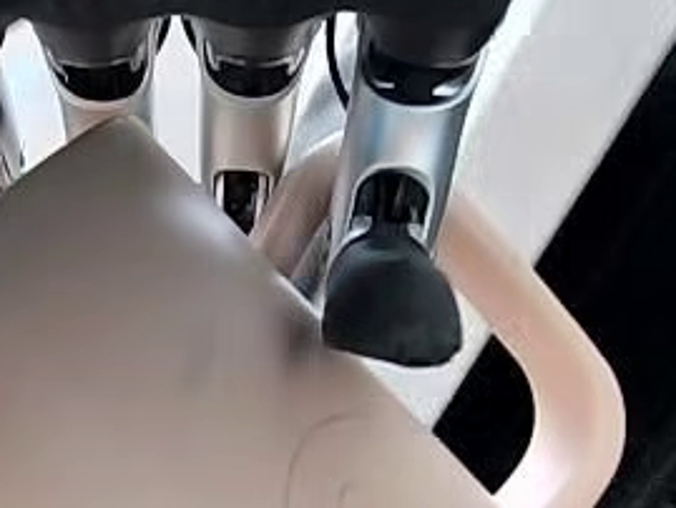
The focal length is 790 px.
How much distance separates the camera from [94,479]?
7.7 cm

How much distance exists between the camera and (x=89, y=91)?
126 millimetres

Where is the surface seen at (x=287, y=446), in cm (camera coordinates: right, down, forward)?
(-0.5, 2.2, 9.0)

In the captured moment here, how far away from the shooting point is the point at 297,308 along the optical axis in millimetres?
96

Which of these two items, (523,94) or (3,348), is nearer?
(3,348)

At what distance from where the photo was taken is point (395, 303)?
0.289 ft

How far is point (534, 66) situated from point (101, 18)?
0.598 ft

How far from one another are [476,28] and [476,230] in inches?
1.65

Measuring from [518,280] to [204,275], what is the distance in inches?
2.31

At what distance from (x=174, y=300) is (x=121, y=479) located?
0.82 inches

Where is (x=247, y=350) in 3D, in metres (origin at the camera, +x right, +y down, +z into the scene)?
(-0.010, 0.011, 0.090)

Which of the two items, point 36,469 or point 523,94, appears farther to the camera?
point 523,94

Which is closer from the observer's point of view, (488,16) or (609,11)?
(488,16)

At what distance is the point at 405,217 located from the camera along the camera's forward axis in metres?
0.11

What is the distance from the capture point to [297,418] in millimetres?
91

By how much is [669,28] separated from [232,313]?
0.20 m

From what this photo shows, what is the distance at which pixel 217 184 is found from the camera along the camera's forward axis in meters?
0.15

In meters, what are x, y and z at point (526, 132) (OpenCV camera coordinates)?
(0.052, -0.033, 0.248)

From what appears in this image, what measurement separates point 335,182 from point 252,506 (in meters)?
0.05

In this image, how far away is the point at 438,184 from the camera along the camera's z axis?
0.11m

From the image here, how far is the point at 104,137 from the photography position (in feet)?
0.29
